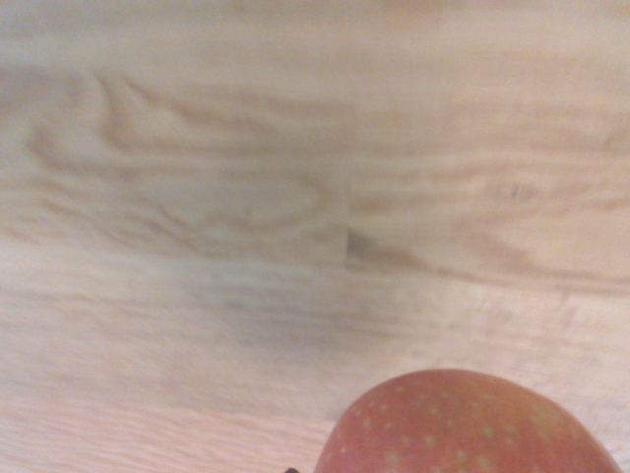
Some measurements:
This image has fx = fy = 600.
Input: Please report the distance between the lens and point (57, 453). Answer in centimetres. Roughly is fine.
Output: 32 centimetres
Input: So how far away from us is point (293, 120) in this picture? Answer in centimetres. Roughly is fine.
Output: 21 centimetres
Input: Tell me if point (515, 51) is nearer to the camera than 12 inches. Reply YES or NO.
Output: YES
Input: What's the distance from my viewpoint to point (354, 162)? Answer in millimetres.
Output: 212 millimetres
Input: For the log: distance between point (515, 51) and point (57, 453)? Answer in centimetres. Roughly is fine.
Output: 29 centimetres
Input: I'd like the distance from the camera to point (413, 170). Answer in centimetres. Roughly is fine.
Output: 21 centimetres
